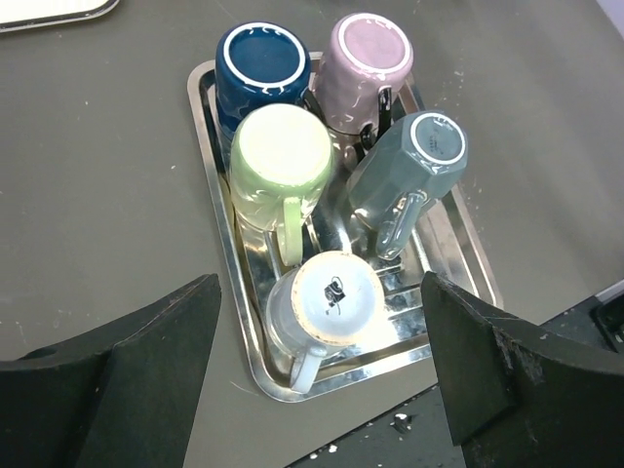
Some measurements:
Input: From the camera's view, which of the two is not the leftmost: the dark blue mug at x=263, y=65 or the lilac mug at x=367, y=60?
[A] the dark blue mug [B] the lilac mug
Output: [B]
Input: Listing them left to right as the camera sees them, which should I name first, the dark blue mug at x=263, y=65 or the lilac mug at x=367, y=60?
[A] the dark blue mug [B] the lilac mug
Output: [A]
